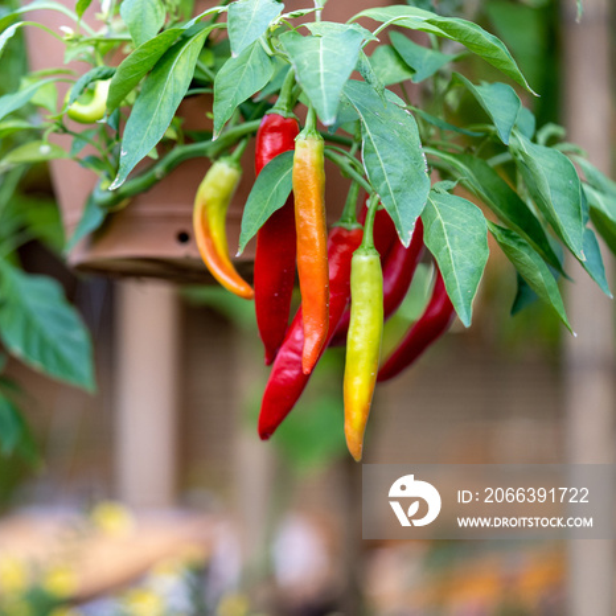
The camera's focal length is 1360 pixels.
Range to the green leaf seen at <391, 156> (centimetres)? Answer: The camera is 51.1 centimetres from the green leaf seen at <391, 156>.
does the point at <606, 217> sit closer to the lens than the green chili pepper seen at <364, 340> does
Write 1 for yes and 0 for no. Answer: 0
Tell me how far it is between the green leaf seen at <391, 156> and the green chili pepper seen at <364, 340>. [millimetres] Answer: They're about 79 millimetres apart.
